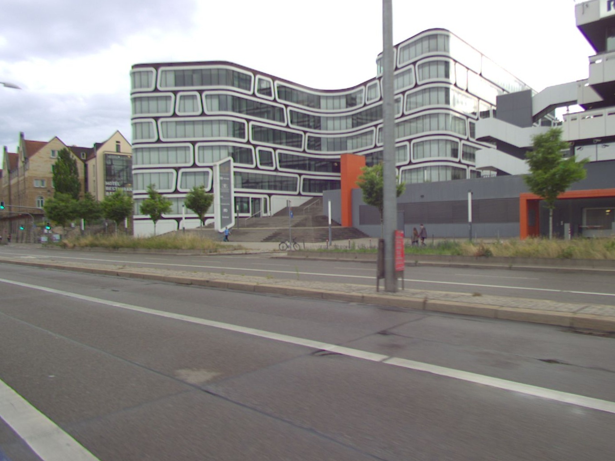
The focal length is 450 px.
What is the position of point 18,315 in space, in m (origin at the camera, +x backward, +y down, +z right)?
(-8.93, 1.57, -5.47)

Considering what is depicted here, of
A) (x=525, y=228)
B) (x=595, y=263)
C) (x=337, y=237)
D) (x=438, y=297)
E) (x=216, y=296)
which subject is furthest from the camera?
(x=337, y=237)

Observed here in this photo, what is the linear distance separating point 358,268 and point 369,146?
180ft

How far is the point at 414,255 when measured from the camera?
21810 mm

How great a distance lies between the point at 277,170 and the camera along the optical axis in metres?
70.6

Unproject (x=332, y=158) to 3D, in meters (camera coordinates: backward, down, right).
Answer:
(-77.21, -12.21, 4.34)

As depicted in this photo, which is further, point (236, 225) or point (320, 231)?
point (236, 225)

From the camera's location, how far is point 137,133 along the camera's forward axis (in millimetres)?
66021

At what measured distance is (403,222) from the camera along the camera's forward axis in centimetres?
4680

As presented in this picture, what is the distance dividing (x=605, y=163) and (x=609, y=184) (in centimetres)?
165

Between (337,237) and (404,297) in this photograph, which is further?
(337,237)

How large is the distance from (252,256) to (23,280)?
1619 centimetres

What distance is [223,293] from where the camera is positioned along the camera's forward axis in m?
11.0

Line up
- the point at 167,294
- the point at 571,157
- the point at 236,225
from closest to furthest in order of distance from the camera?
the point at 167,294 → the point at 571,157 → the point at 236,225

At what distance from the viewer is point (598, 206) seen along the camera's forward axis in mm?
34127

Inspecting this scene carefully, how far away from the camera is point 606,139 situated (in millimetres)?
33805

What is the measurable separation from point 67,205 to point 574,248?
53.8 meters

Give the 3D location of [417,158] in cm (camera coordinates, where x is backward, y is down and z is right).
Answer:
(-6236, -1002, 1575)

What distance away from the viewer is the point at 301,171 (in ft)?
244

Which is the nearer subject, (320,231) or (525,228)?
(525,228)

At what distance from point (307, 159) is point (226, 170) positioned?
2392 cm

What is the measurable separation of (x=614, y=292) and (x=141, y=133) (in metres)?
65.6

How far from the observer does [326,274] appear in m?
15.8
